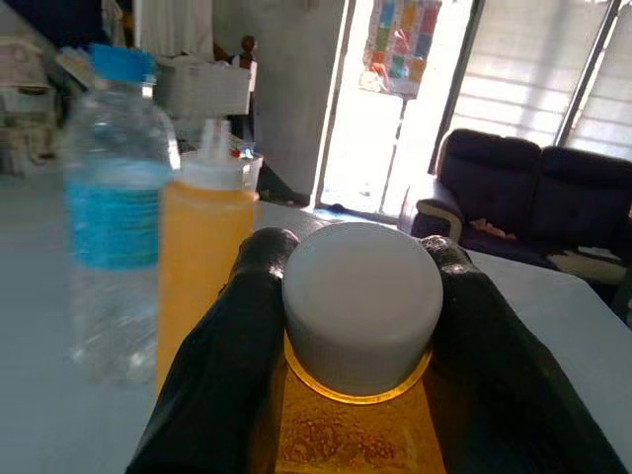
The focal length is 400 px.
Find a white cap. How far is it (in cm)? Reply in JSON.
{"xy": [362, 290], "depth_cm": 6.7}
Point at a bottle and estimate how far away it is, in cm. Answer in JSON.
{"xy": [119, 147], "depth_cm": 21.2}
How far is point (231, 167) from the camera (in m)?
0.205
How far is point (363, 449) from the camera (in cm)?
8.6
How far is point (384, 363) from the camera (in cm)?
6.7
